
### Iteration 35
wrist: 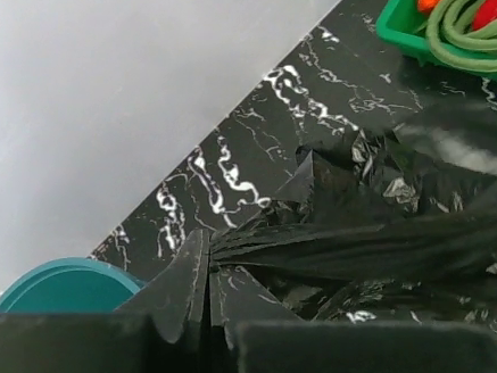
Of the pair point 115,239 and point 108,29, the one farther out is point 115,239.
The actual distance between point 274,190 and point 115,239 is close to 10.8 in.
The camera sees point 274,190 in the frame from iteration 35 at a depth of 22.3 in.

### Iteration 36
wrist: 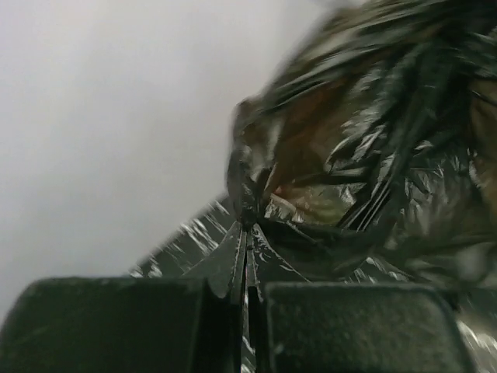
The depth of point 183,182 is 25.3 in.
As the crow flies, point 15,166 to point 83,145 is 3.5 in.

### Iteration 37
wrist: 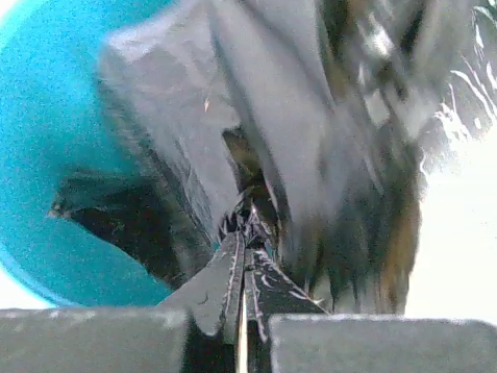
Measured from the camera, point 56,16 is 11.5 in away.
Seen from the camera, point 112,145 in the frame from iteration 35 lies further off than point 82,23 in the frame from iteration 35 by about 5.4 in.

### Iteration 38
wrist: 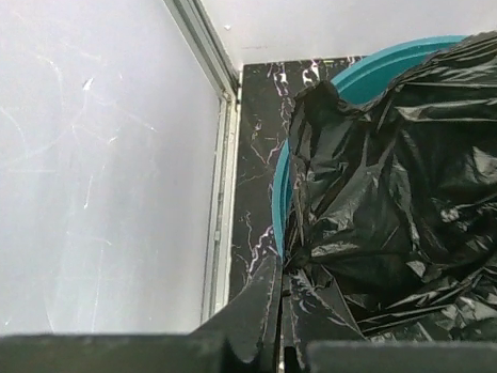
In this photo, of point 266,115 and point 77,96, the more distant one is point 266,115.
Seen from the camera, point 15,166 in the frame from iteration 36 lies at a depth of 16.1 in.
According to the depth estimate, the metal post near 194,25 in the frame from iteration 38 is 21.8 in from the camera.
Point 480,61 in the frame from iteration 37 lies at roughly 20.0 in from the camera.
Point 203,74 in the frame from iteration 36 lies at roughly 21.1 in from the camera.
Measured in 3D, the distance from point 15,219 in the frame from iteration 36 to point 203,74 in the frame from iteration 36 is 14.8 in.
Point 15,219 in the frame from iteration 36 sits 17.4 in from the camera.
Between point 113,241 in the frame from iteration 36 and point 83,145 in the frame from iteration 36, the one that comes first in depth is point 83,145 in the frame from iteration 36.
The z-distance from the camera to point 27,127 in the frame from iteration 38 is 11.9 in.
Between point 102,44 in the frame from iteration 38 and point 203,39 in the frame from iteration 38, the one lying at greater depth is point 203,39 in the frame from iteration 38.
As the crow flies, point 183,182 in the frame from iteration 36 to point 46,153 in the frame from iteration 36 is 10.5 in.
